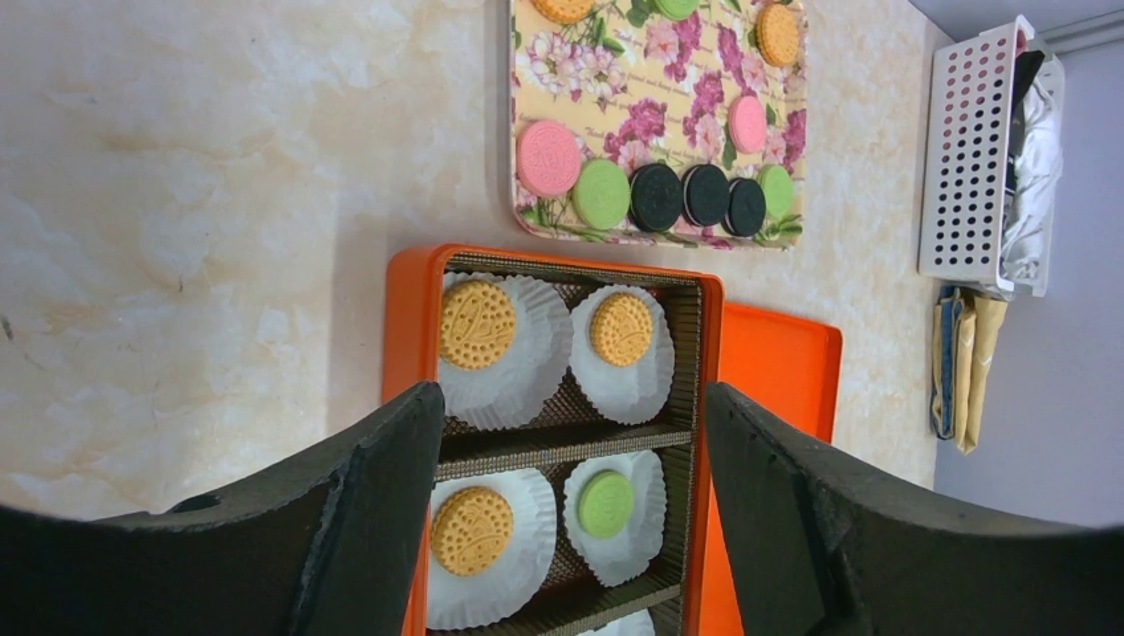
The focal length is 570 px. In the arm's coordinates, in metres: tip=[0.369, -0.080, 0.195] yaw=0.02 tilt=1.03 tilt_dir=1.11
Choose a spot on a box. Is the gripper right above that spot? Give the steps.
Box: at (411, 305)
Where the gripper would land: (359, 353)
Offset right in the image ≈ 0.012 m
Offset up in the image ≈ 0.024 m
Image right, in the arm's axes = (cos(yaw), sin(yaw)) = (cos(0.02), sin(0.02)) = (1.000, 0.020)
Image up, in the arm's axes = (-sin(yaw), cos(yaw)) = (-0.020, 1.000)
Move = offset right × image right + offset up × image up = 0.012 × (1.000, 0.020) + 0.024 × (-0.020, 1.000) = (0.012, 0.024) m
New position = tip + move = (0.369, -0.080) + (0.012, 0.024) = (0.381, -0.056) m
Length of the move = √(0.012² + 0.024²) = 0.027 m
Lined up (within 0.02 m)? 0.027 ≥ 0.02, so no
